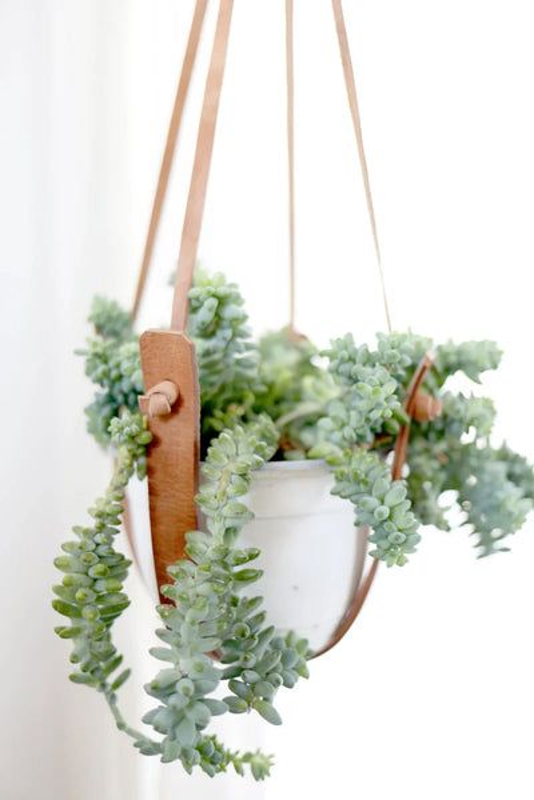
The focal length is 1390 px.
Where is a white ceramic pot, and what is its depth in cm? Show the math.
Pixel: (286, 547)
Opposite edges: (128, 488), (361, 574)
Size in the image = √((361 - 128)² + (574 - 488)²) = 248 px
Real size ≈ 13.0 cm
Depth = focal length · real size / size in the image = 1390 · 13.0 / 248 = 72.9 cm
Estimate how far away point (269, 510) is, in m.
0.72
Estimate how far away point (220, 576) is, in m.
0.66
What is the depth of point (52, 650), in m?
0.99
